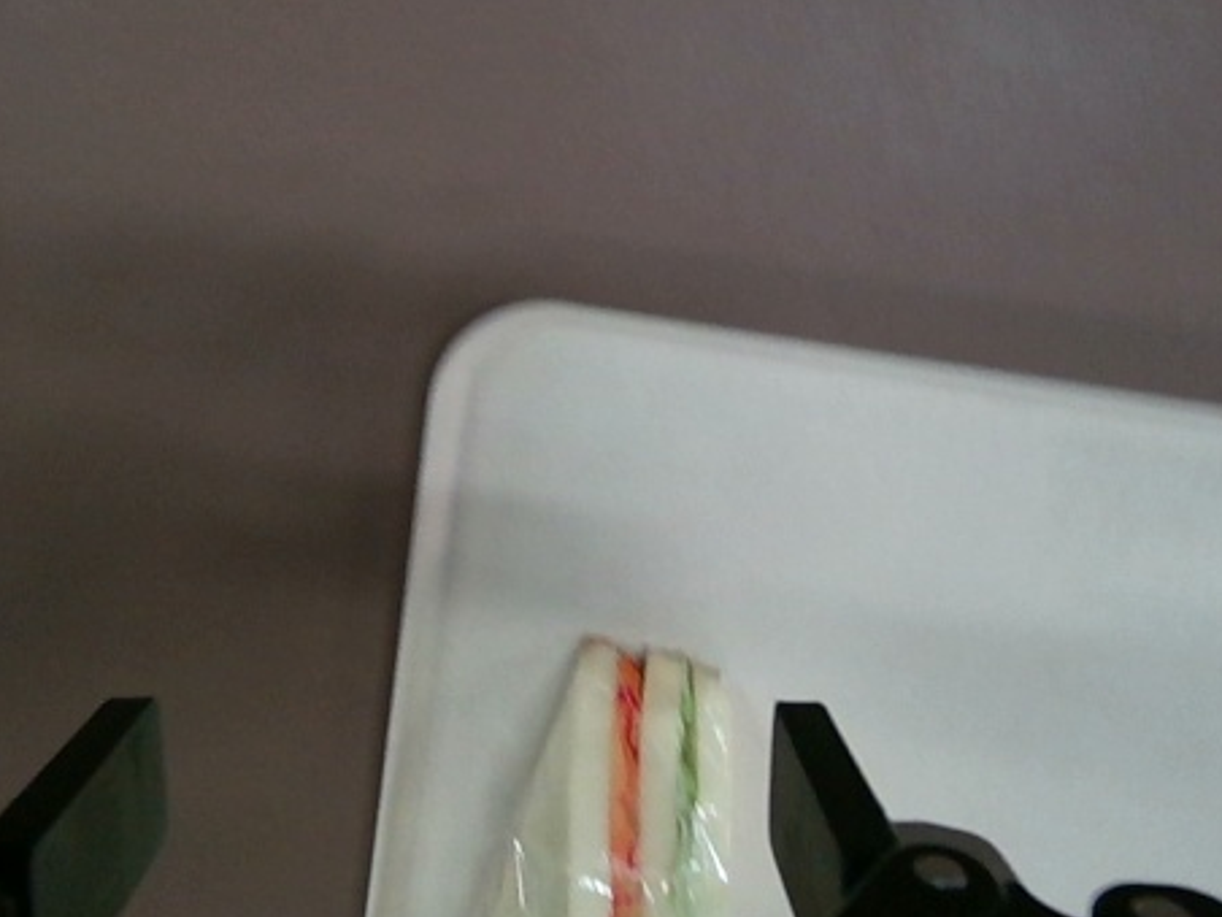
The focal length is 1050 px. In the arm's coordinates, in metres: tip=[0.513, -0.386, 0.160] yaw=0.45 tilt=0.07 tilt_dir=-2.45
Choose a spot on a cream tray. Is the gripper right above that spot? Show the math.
Cream tray: at (977, 580)
Going straight down, the gripper lands at: (545, 458)
Offset right in the image ≈ 0.132 m
Offset up in the image ≈ -0.038 m
Image right, in the arm's axes = (cos(yaw), sin(yaw)) = (cos(0.45), sin(0.45)) = (0.900, 0.435)
Image up, in the arm's axes = (-sin(yaw), cos(yaw)) = (-0.435, 0.900)
Move = offset right · image right + offset up · image up = 0.132 · (0.900, 0.435) + (-0.038) · (-0.435, 0.900) = (0.135, 0.023) m
New position = tip + move = (0.513, -0.386) + (0.135, 0.023) = (0.648, -0.363) m
Distance to move = √(0.135² + 0.023²) = 0.137 m
Lined up (within 0.02 m)? 0.137 ≥ 0.02, so no
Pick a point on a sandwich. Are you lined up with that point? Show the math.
Sandwich: at (628, 864)
Going straight down, the gripper lands at: (545, 458)
Offset right in the image ≈ 0.026 m
Offset up in the image ≈ -0.105 m
Image right, in the arm's axes = (cos(yaw), sin(yaw)) = (cos(0.45), sin(0.45)) = (0.900, 0.435)
Image up, in the arm's axes = (-sin(yaw), cos(yaw)) = (-0.435, 0.900)
Move = offset right · image right + offset up · image up = 0.026 · (0.900, 0.435) + (-0.105) · (-0.435, 0.900) = (0.069, -0.083) m
New position = tip + move = (0.513, -0.386) + (0.069, -0.083) = (0.582, -0.469) m
Distance to move = √(0.069² + (-0.083)²) = 0.108 m
Lined up (within 0.02 m)? 0.108 ≥ 0.02, so no
